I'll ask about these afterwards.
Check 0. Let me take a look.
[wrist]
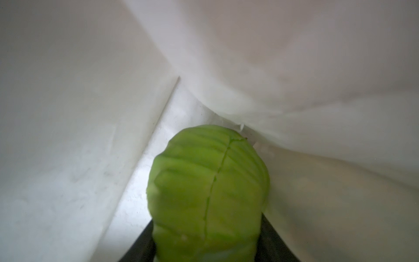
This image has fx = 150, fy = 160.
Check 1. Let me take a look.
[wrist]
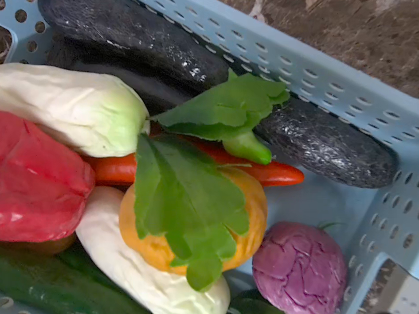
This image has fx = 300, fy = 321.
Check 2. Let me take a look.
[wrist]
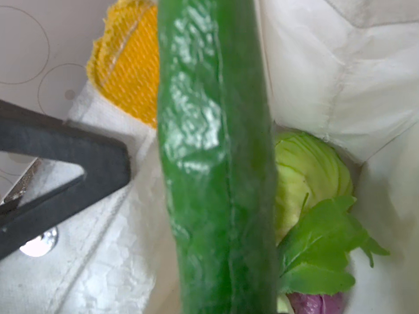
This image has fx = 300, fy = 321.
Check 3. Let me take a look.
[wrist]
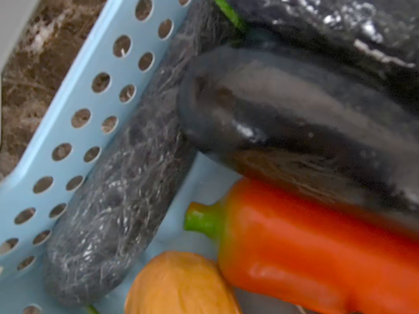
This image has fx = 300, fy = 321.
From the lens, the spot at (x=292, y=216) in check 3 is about 9 centimetres away.
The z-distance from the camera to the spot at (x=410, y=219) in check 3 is 8 centimetres.
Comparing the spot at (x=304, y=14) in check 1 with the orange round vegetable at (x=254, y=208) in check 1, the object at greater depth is the spot at (x=304, y=14) in check 1.
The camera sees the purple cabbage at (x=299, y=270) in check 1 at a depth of 17 centimetres.
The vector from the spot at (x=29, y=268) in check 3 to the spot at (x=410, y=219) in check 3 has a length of 15 centimetres.
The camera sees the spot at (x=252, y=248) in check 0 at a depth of 7 centimetres.
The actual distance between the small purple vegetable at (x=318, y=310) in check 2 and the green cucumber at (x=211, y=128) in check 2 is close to 18 centimetres.
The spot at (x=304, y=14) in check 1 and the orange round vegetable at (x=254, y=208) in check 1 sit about 15 centimetres from each other.
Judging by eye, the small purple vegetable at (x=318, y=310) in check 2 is 19 centimetres from the camera.
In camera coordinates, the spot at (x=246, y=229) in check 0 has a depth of 6 centimetres.
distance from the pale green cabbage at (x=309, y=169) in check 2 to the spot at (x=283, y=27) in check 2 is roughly 9 centimetres
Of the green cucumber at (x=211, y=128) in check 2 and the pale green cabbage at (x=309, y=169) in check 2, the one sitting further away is the pale green cabbage.
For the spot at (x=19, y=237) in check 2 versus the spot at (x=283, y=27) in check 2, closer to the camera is the spot at (x=19, y=237) in check 2.
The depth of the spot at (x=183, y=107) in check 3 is 10 centimetres.
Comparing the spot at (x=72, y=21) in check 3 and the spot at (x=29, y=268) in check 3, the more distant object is the spot at (x=72, y=21) in check 3.
